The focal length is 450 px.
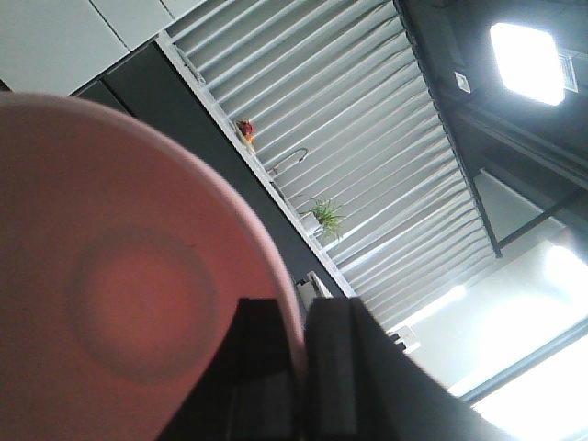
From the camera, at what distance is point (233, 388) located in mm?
83

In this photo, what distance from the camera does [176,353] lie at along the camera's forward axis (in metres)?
0.169

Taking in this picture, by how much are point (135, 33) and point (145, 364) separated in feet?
9.816

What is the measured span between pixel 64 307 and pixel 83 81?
310.0 centimetres

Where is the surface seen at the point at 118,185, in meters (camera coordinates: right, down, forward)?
(-0.057, -0.008, 0.150)

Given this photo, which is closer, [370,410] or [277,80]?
[370,410]

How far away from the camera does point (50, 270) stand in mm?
165

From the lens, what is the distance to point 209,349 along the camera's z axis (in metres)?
0.166

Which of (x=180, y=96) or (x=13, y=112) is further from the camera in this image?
(x=180, y=96)

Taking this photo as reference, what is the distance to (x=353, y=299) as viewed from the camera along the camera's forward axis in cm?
11.4

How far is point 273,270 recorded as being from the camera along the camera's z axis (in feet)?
0.355

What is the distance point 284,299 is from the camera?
0.105 metres

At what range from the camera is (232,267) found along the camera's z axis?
0.157m

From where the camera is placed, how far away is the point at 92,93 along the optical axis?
305.4 cm

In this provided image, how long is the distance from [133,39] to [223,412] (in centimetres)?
308.8

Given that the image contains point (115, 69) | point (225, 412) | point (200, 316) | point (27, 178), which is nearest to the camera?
point (225, 412)

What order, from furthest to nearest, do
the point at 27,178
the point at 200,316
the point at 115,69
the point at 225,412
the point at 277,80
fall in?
the point at 277,80, the point at 115,69, the point at 200,316, the point at 27,178, the point at 225,412

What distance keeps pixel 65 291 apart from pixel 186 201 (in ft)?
0.205

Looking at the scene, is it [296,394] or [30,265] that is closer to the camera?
[296,394]

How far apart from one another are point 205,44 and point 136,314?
3.752 metres

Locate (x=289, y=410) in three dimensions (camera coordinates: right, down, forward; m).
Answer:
(0.000, 0.036, 0.081)

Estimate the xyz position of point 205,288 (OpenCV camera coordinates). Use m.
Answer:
(-0.032, 0.029, 0.167)

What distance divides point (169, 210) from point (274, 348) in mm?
76
